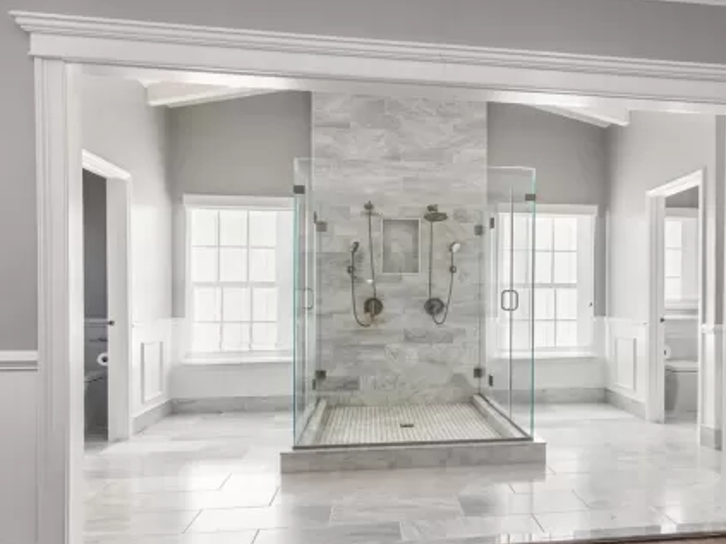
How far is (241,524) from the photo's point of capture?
10.3 feet

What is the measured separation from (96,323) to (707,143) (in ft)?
16.0

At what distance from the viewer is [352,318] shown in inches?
223

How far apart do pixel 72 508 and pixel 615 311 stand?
15.9 ft

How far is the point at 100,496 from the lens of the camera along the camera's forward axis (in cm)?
368

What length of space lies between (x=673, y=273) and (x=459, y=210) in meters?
2.11

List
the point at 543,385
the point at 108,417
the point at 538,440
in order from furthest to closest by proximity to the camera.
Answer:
the point at 543,385 > the point at 108,417 > the point at 538,440

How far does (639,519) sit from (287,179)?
4.38 meters

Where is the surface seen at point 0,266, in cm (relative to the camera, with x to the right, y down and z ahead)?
(-130, -1, 269)

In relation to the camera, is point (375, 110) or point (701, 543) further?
point (375, 110)

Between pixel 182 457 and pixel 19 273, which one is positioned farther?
pixel 182 457

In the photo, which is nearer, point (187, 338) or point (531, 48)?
point (531, 48)

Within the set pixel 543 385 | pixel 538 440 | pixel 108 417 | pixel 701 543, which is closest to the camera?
pixel 701 543

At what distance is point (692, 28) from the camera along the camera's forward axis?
276 cm

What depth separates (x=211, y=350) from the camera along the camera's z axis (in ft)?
20.7

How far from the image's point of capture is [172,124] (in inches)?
247

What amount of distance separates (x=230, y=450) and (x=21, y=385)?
7.09 ft

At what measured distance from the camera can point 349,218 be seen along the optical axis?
5671 mm

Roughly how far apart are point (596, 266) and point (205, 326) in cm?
372

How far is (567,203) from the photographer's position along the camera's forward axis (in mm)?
6207

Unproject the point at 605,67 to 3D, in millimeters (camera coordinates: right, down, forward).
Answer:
(1035, -873, 2729)

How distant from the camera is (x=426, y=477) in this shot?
3.87m

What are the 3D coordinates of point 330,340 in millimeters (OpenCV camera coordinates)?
(-248, 581, 5635)
